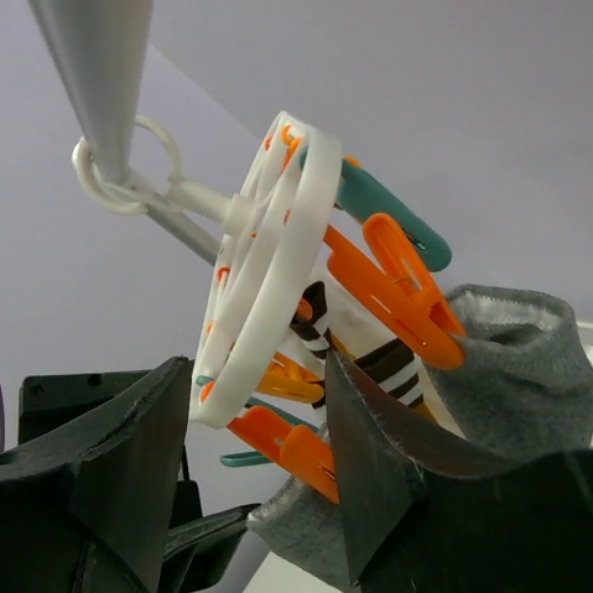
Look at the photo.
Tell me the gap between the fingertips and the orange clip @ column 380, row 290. 4.5 cm
